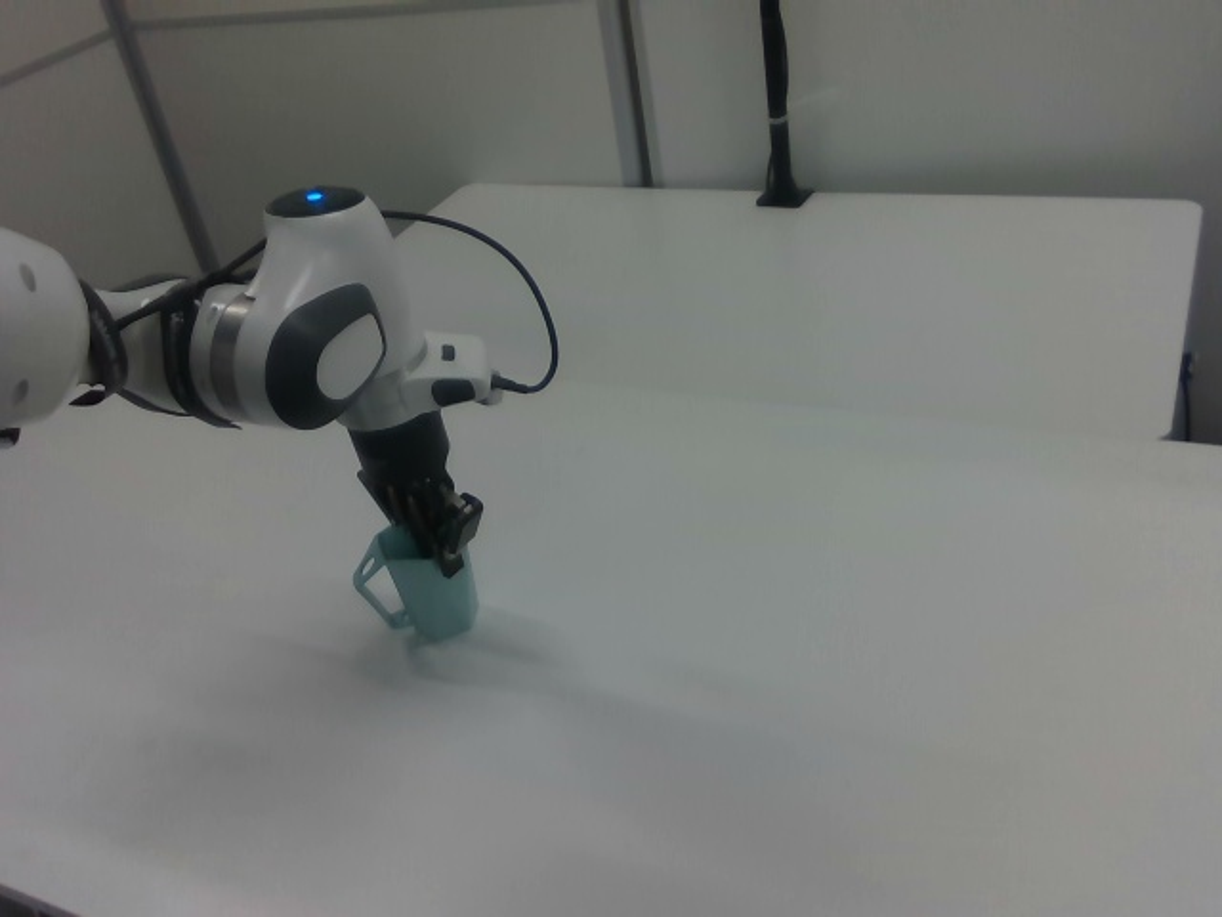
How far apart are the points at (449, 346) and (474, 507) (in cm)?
13.3
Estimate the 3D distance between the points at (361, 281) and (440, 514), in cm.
24.4
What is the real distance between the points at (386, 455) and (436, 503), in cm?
6.6
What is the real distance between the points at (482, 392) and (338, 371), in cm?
13.9
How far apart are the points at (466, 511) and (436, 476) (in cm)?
3.7
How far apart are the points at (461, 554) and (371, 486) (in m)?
0.098
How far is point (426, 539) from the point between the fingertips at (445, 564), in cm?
2.9
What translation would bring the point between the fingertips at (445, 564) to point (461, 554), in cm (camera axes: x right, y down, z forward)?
1.7, -1.1, -2.5
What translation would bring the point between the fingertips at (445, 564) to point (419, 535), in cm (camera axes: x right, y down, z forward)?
-2.1, -2.7, -1.9
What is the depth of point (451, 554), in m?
1.001
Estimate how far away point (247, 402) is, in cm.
76.6
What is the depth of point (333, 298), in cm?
78.3
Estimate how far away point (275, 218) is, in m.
0.794
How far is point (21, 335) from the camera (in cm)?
55.6
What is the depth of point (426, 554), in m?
1.032
